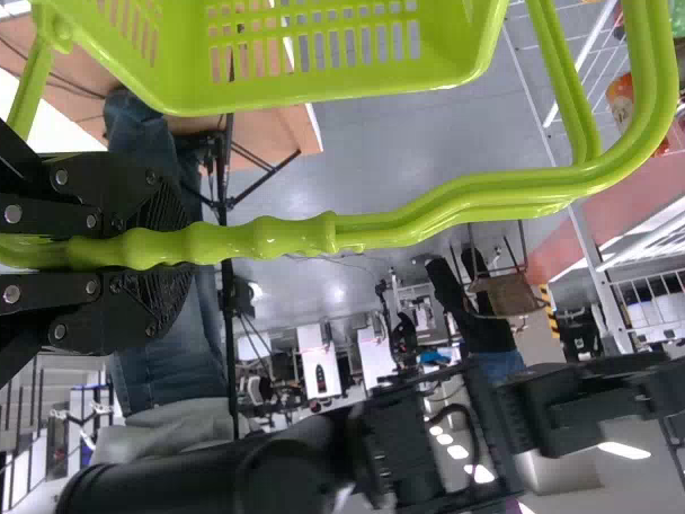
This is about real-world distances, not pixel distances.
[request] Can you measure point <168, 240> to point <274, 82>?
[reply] ~23.9 cm
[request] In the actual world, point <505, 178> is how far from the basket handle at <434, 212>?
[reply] ~2.7 cm
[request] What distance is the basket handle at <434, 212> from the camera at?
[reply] ~14.7 cm
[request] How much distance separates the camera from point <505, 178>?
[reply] ~14.7 cm
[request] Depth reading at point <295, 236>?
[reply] ~14.8 cm
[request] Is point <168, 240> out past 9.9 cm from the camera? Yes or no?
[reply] Yes
